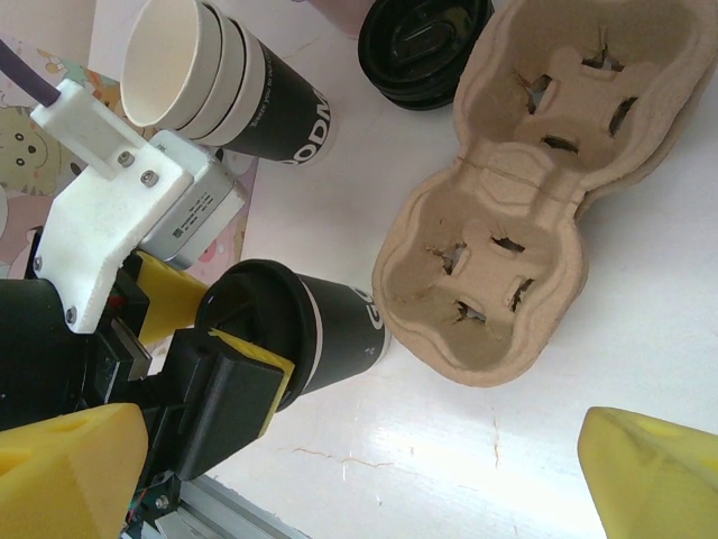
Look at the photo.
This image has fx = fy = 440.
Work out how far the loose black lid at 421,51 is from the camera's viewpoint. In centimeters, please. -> 29.7 centimeters
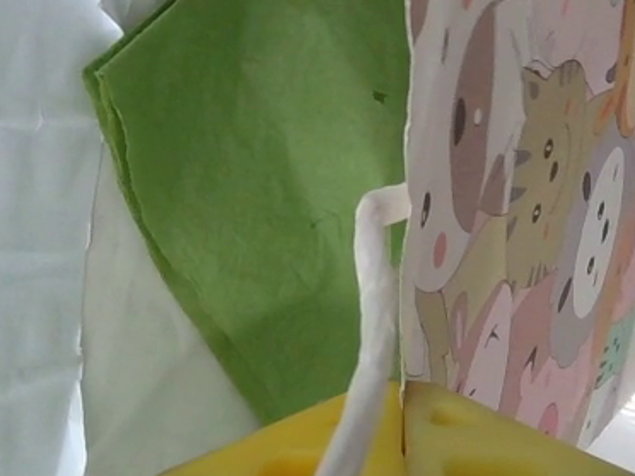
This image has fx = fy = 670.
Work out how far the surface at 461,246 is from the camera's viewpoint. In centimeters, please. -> 11.3 centimeters
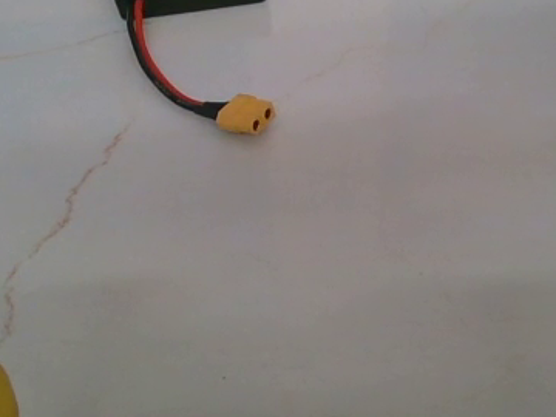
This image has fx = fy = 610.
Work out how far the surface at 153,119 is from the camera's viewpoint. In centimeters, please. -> 22.9 centimeters
